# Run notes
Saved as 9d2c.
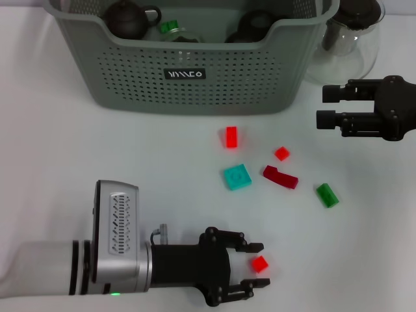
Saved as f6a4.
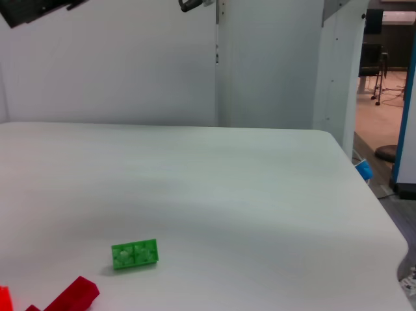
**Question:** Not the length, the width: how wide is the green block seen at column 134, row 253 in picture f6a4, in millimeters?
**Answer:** About 17 mm

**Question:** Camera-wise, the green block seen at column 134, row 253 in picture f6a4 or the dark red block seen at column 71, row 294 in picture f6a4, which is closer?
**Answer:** The dark red block

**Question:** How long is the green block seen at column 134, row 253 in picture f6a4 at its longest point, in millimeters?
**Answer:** About 31 mm

